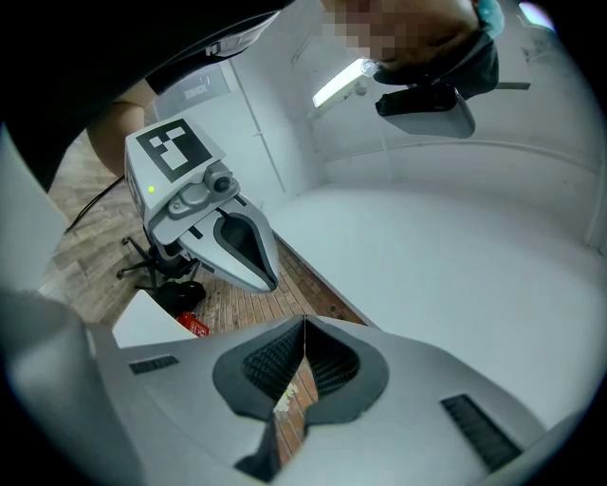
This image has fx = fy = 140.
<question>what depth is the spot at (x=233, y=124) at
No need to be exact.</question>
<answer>75 in</answer>
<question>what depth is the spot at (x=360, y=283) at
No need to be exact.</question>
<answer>26 in</answer>
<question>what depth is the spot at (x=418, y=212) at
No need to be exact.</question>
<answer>37 in</answer>
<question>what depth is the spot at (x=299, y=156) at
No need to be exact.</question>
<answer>102 in</answer>
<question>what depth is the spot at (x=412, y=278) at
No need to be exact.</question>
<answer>22 in</answer>
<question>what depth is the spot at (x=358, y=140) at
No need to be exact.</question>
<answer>72 in</answer>
